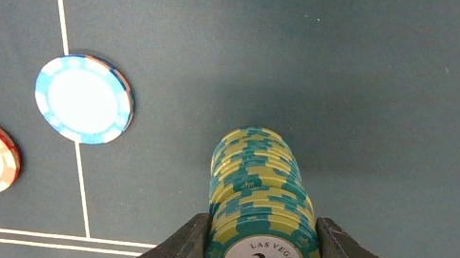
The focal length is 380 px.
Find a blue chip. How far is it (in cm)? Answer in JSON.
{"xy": [83, 95], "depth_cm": 16.0}
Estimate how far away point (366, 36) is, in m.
0.16
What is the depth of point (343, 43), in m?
0.16
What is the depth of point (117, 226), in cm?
20.4
